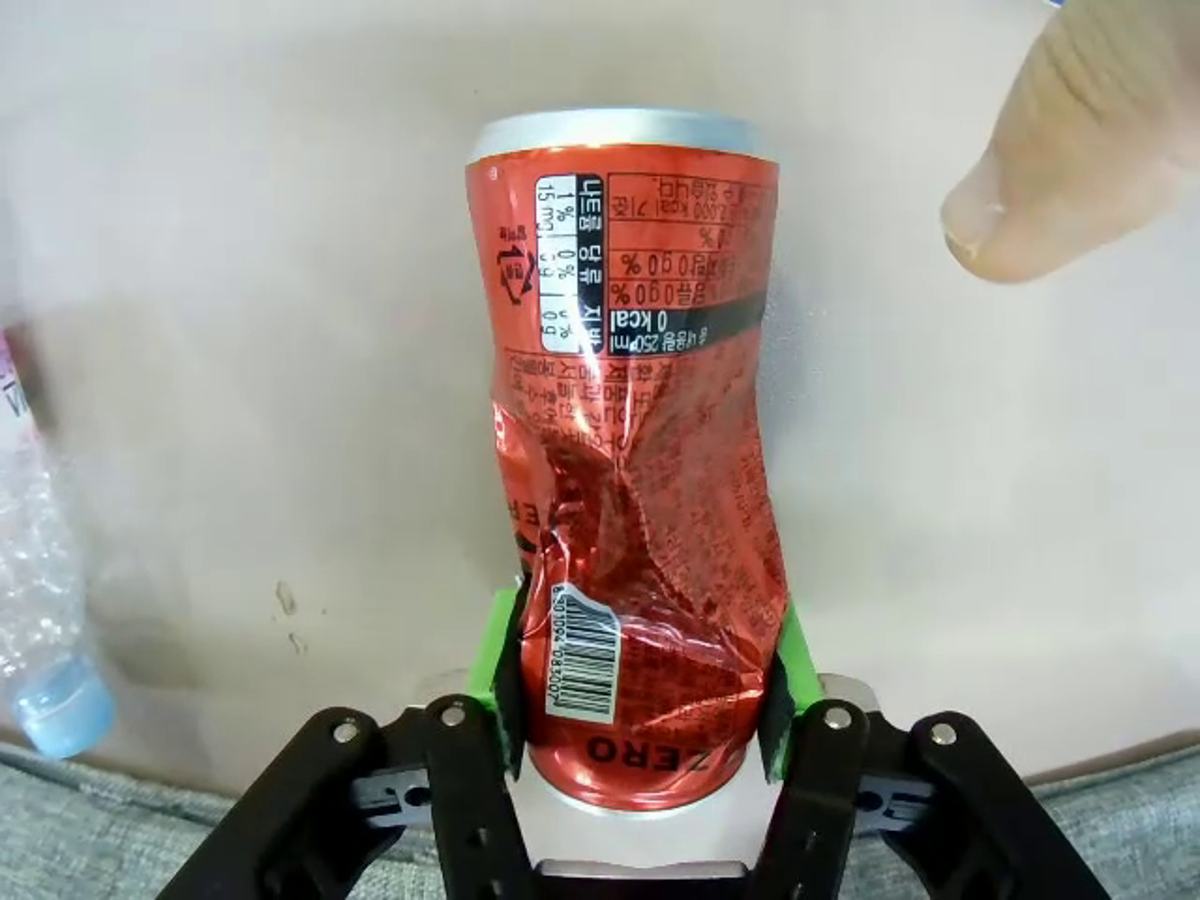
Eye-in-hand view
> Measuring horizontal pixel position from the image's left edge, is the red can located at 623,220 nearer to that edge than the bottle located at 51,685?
no
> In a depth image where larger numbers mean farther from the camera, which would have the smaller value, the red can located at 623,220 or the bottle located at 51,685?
the red can
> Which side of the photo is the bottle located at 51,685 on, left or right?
left
